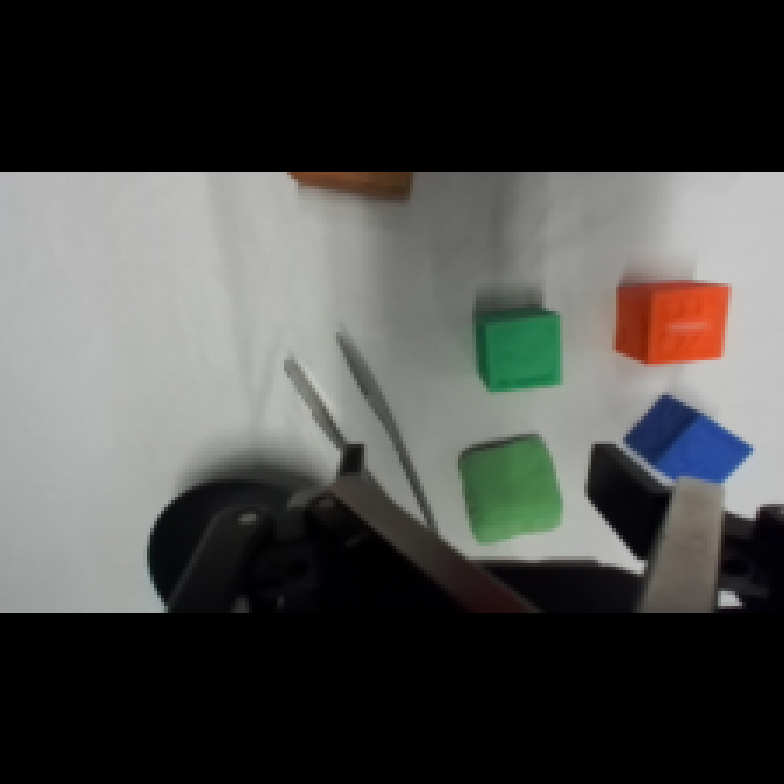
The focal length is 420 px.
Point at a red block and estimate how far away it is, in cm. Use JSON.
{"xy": [656, 323], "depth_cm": 31.6}
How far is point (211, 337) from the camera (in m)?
0.38
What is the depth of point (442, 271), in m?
0.36
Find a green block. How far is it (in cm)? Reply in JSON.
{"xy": [509, 491], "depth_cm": 38.4}
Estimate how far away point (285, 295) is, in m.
0.37
